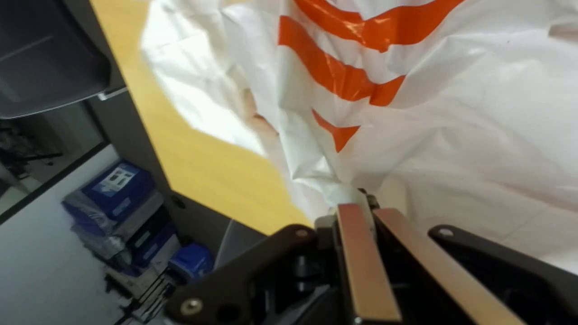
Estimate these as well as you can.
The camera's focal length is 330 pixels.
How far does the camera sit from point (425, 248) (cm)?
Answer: The camera is 10.4 centimetres from point (425, 248).
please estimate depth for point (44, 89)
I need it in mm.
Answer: Estimated at 1042 millimetres.
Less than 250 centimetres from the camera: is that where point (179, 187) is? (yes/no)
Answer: Yes.
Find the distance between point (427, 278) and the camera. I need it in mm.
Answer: Close to 91 millimetres.
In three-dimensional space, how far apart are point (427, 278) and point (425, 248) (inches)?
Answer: Best guess: 0.6 inches.
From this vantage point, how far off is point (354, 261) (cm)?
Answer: Roughly 9.5 centimetres.
